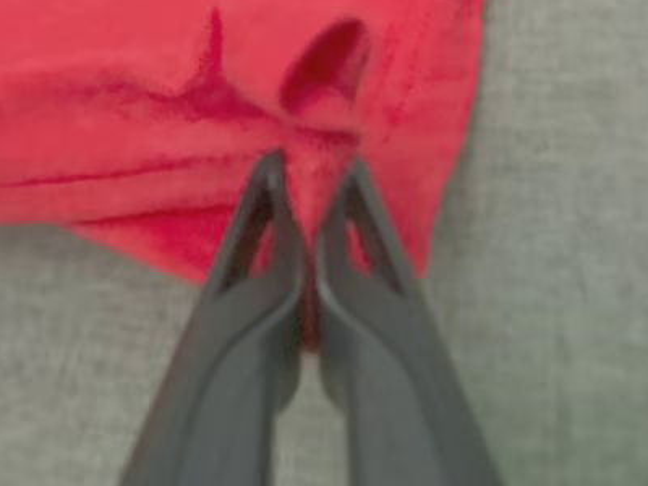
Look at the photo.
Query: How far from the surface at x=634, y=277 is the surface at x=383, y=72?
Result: 5.4 centimetres
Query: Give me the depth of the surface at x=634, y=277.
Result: 12.6 centimetres
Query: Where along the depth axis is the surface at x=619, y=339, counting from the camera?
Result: 12.2 centimetres
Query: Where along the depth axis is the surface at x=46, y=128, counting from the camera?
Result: 14.4 centimetres
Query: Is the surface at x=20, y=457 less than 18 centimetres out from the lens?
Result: yes
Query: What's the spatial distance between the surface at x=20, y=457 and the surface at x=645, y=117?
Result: 11.8 centimetres
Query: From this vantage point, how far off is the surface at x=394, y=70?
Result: 14.0 centimetres
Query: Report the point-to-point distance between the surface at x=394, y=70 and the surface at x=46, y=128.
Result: 6.5 centimetres
